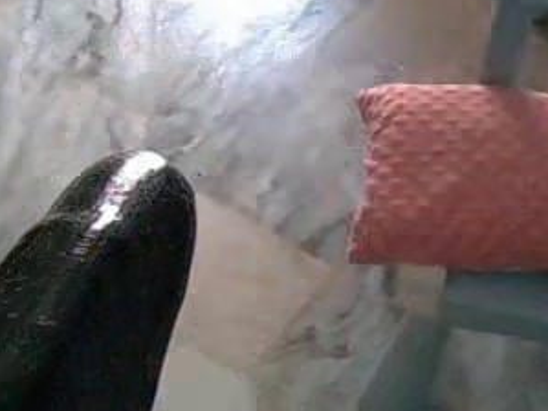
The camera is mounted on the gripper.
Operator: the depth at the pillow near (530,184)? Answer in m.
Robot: 0.718 meters
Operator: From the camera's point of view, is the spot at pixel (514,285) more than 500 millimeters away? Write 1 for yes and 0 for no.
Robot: 1
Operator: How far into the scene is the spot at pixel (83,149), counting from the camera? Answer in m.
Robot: 1.214 meters
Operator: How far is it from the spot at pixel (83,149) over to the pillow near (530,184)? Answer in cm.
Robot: 73.9 centimeters
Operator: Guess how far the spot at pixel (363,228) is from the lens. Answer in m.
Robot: 0.729 meters
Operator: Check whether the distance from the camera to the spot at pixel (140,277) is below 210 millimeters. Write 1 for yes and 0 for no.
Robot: 1
